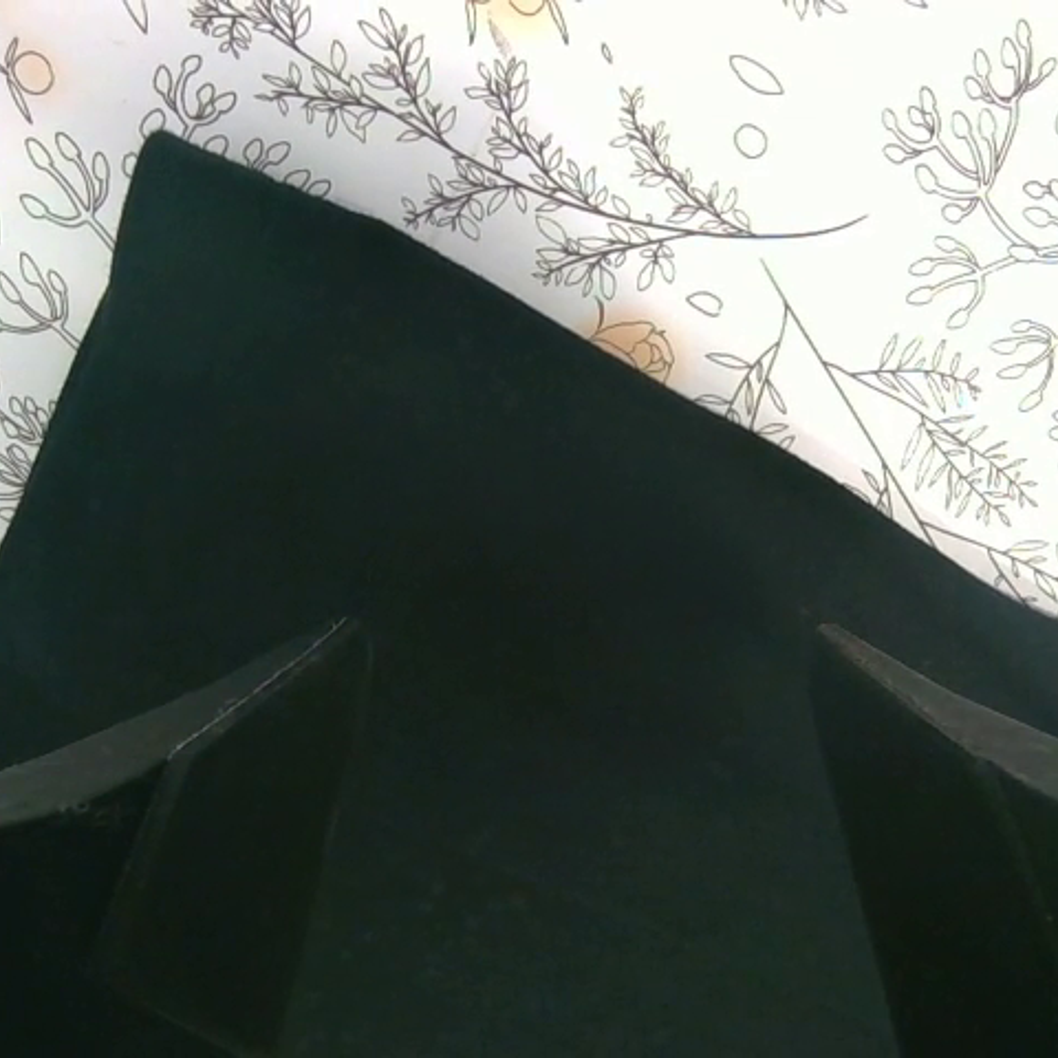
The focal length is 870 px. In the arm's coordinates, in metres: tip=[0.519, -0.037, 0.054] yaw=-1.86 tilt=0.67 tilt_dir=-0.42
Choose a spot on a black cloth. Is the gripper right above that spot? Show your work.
Black cloth: at (309, 428)
Spot straight below the gripper: (569, 599)
Offset right in the picture ≈ -0.049 m
Offset up in the picture ≈ 0.035 m
Picture right, in the arm's axes = (cos(yaw), sin(yaw)) = (cos(-1.86), sin(-1.86)) = (-0.285, -0.958)
Picture up, in the arm's axes = (-sin(yaw), cos(yaw)) = (0.958, -0.285)
Move = offset right · picture right + offset up · picture up = -0.049 · (-0.285, -0.958) + 0.035 · (0.958, -0.285) = (0.047, 0.037) m
Goal = tip + move = (0.519, -0.037) + (0.047, 0.037) = (0.566, 0.000) m
Length of the move = √(0.047² + 0.037²) = 0.060 m
Lined up (within 0.02 m)? 0.060 ≥ 0.02, so no
